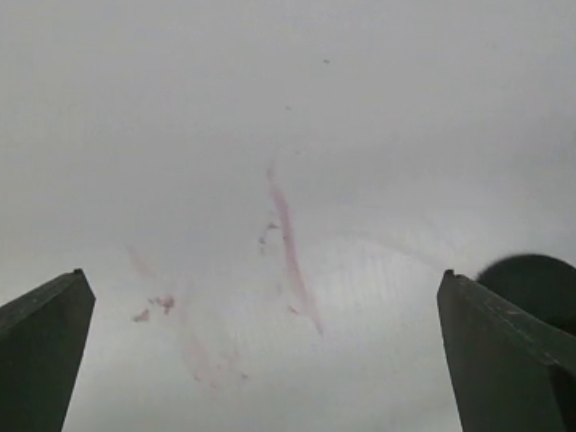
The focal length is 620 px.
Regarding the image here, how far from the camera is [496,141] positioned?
1.438 feet

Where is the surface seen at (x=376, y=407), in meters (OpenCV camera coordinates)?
(0.053, 0.114, 0.368)

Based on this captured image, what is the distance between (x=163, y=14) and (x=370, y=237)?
0.20 m

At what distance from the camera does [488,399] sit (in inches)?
4.49

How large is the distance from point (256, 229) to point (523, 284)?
0.585ft

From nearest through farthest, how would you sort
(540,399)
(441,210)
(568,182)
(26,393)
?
(540,399) → (26,393) → (441,210) → (568,182)

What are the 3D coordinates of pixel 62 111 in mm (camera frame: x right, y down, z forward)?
(-133, -62, 363)

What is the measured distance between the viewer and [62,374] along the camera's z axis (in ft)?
0.44

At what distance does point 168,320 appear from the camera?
1.147ft

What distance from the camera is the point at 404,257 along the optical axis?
1.304 feet

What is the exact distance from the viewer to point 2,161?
0.35 metres

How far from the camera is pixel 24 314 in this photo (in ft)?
0.38

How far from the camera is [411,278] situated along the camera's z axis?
1.296ft

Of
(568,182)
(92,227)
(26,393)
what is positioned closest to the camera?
(26,393)

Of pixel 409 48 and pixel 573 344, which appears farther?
pixel 409 48

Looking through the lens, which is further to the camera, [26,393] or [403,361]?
[403,361]

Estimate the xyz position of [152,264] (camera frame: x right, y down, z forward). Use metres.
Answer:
(-0.078, 0.028, 0.355)

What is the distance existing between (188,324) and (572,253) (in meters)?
0.27

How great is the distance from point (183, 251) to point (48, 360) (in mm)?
237

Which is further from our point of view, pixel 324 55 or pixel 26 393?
pixel 324 55

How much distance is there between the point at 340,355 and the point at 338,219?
8.4 centimetres

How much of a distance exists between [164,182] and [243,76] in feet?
0.29

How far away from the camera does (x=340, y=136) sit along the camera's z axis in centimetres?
40.7
